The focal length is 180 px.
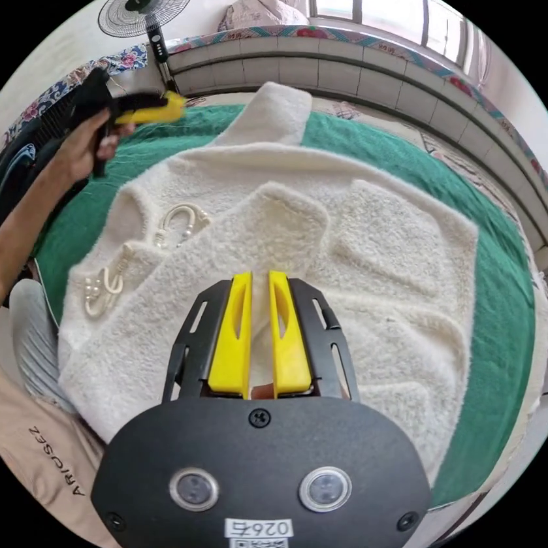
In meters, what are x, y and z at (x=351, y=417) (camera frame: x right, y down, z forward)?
(0.024, 0.043, 0.043)

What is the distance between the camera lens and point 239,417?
0.043 m

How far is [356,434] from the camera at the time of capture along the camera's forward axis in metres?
0.038

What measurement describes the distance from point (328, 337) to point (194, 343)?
5.9cm

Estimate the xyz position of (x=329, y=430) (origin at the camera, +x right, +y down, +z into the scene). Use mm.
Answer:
(16, 44, 40)

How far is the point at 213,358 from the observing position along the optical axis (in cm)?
6.7

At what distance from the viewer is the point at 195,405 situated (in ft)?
0.146

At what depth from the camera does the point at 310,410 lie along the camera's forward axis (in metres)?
0.045

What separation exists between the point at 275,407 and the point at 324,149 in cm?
36.1

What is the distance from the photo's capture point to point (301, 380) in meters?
0.061

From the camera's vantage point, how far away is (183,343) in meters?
0.072

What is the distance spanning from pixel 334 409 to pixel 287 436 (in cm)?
1.6

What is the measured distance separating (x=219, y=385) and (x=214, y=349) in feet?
0.054

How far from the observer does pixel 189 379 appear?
0.191ft

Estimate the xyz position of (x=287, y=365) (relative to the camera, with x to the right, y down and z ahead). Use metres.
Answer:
(0.005, 0.035, 0.066)

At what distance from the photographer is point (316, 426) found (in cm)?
4.1

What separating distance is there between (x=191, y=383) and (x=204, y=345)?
0.056 ft
